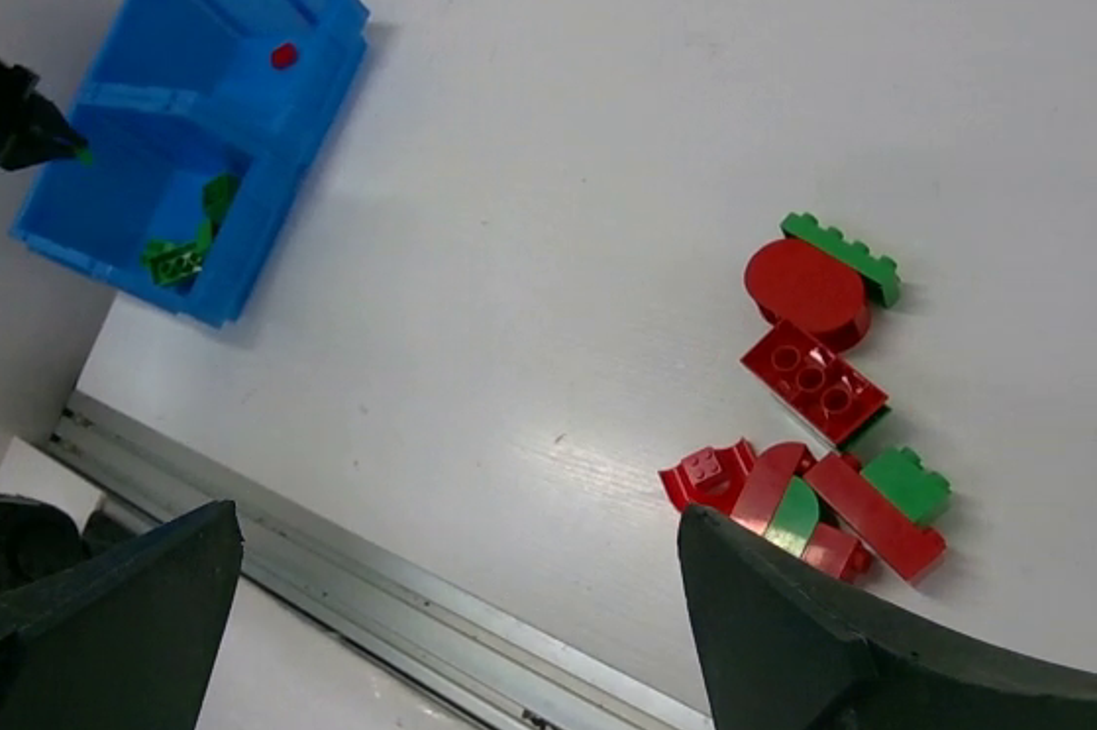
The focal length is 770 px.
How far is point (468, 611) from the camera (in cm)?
47.6
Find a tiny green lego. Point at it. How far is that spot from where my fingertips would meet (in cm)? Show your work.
Where the fingertips would meet: pixel (455, 521), depth ≈ 14.9 cm
Tiny green lego: pixel (882, 279), depth ≈ 36.7 cm
Ahead = object depth - fingertip depth = 36.7 - 14.9 = 21.8 cm
Right of the fingertips ≈ 19.6 cm
Down from the fingertips ≈ -8.8 cm
Distance = √(ahead² + right² + down²) = √(21.8² + 19.6² + (-8.8)²) = 30.6 cm
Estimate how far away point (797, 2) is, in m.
0.47
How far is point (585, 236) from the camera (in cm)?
50.2
